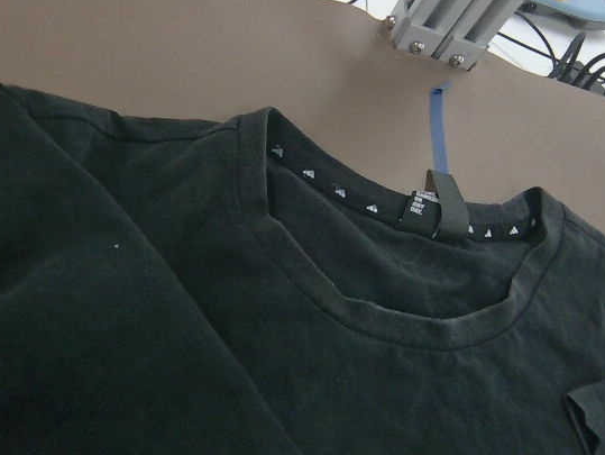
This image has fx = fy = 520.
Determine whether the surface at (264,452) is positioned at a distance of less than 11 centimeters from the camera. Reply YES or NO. NO
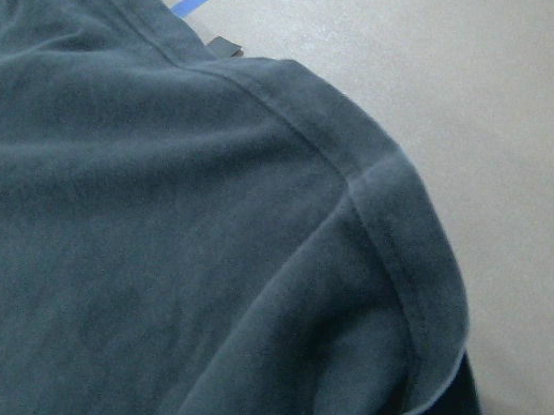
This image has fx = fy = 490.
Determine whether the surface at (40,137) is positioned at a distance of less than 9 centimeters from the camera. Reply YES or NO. NO
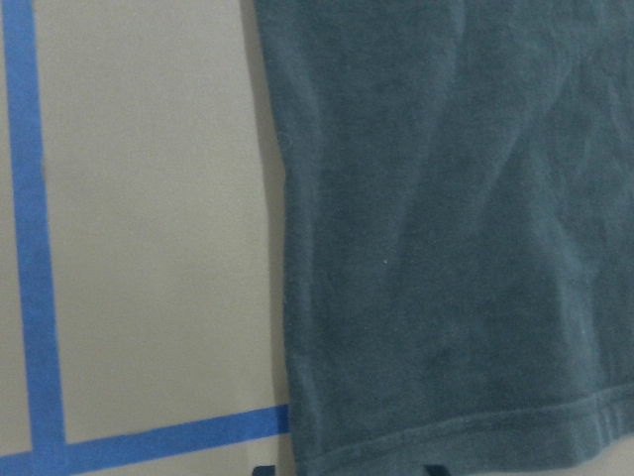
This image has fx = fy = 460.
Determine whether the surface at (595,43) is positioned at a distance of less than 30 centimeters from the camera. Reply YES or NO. YES
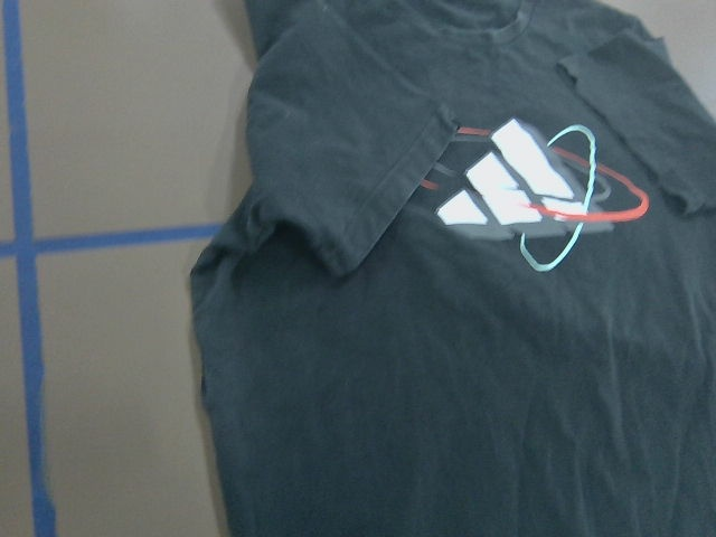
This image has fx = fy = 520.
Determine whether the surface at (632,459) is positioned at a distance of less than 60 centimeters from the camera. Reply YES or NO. YES
